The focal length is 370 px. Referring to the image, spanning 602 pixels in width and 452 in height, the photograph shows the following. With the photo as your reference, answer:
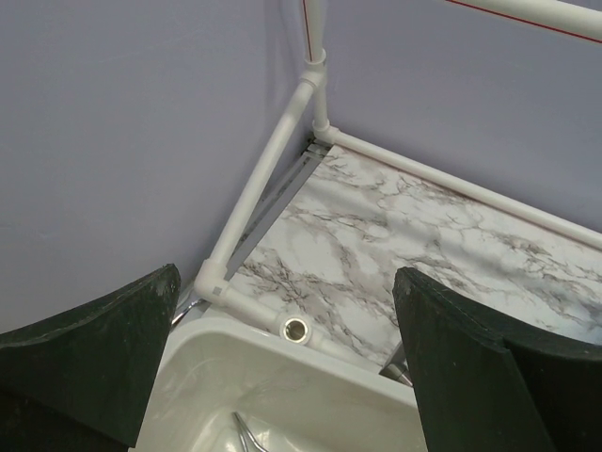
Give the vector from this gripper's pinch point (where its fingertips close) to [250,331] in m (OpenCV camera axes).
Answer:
(-0.036, 0.062, 0.145)

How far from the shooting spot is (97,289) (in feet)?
1.22

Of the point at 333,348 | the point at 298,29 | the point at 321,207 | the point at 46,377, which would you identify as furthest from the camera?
the point at 321,207

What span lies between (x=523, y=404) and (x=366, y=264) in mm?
508

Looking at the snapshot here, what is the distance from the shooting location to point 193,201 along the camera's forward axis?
0.47 meters

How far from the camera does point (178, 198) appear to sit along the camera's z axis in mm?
434

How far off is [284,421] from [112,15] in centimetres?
41.2

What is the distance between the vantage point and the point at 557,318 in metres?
0.54

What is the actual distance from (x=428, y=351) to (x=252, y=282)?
433 millimetres

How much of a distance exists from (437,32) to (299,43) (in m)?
0.20

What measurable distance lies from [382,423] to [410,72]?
0.52 m

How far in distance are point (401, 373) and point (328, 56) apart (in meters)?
0.53

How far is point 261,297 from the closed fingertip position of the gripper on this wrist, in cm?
37.4

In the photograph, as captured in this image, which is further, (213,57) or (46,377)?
(213,57)

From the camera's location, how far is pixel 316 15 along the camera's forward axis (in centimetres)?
45.2

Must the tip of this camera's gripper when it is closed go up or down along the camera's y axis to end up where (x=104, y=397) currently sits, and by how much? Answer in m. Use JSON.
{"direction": "down", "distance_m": 0.023}

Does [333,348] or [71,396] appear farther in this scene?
[333,348]

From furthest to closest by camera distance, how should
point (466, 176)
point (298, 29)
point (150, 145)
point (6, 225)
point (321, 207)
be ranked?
point (466, 176) → point (321, 207) → point (298, 29) → point (150, 145) → point (6, 225)

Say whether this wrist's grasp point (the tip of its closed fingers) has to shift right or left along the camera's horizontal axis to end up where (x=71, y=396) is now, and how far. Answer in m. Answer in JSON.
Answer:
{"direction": "left", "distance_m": 0.044}

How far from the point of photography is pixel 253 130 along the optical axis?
1.750 ft

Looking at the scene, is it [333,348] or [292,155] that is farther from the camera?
[292,155]

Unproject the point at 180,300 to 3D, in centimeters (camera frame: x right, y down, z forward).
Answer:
(-17.3, 9.8, 51.5)

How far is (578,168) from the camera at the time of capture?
58.6 cm

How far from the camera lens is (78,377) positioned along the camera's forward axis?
0.08 m

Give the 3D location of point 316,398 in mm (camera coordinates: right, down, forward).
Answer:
(12, 153, 333)

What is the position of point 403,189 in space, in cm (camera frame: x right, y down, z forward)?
(18.5, -7.6, 68.4)

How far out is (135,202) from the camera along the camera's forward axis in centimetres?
36.9
